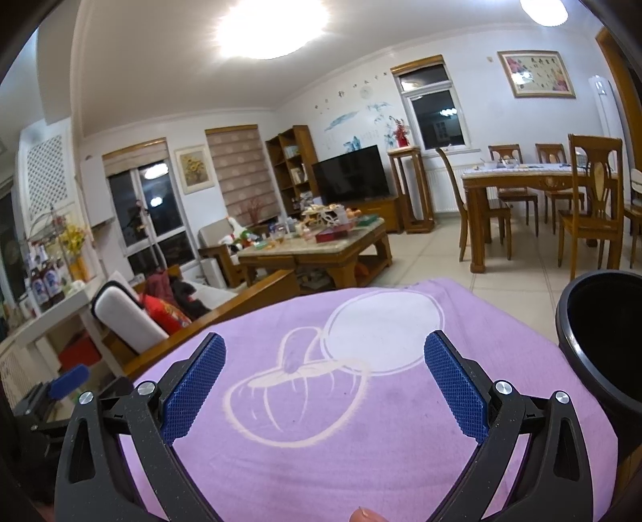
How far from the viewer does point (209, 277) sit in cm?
303.9

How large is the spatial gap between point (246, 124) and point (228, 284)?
2.88 meters

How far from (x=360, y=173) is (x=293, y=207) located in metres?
1.52

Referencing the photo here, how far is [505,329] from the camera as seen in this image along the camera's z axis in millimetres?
206

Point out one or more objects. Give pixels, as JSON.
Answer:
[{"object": "black round bin", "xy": [602, 345]}]

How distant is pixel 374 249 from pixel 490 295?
4.334 ft

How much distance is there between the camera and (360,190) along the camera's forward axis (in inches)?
134.38

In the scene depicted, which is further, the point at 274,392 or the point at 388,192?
the point at 388,192

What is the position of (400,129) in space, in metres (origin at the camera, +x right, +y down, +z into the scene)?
(0.989, -1.746, 2.670)

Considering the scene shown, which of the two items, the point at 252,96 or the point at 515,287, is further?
the point at 252,96

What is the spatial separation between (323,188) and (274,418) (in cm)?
384.2

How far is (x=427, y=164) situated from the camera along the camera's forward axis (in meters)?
2.98

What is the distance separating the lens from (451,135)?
2690 millimetres

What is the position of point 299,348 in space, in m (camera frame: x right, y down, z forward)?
(-0.029, 0.103, 0.313)

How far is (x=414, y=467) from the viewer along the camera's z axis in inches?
4.88

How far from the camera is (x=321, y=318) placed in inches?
13.72

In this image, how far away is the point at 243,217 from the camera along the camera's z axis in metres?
3.82
